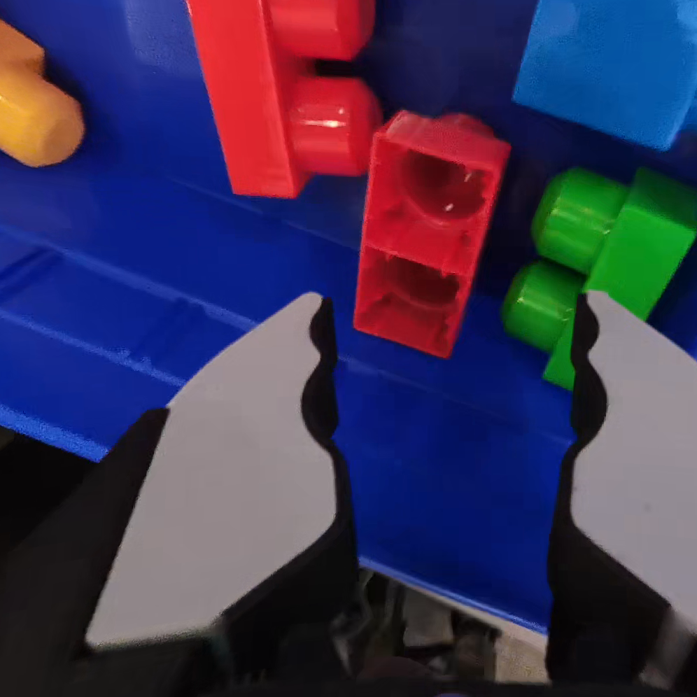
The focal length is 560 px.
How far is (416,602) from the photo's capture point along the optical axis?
1.995 meters

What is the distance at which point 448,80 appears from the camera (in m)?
0.156

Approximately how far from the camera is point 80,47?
0.202 meters

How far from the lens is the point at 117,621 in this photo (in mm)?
68

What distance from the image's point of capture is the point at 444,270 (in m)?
0.148

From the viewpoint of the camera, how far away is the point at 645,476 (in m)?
0.072

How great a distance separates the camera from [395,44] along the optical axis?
0.157m

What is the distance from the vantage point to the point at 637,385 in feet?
0.286
